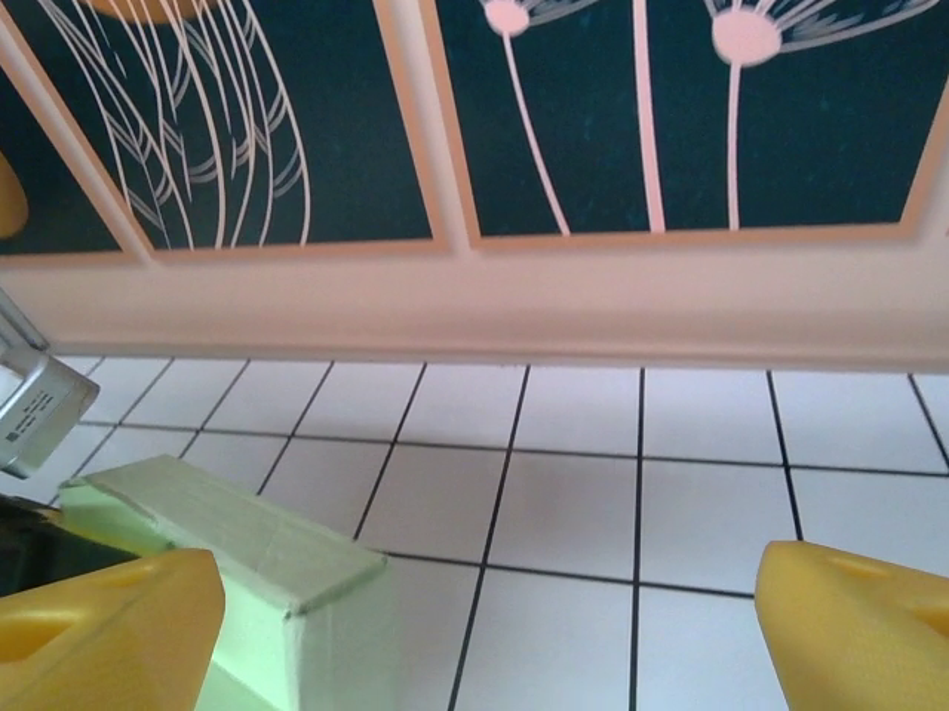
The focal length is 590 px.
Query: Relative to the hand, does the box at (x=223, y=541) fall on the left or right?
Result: Easy: left.
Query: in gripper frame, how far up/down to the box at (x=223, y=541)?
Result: Move 7.3 cm down.
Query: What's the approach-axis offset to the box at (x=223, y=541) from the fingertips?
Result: Estimated 8.4 cm.
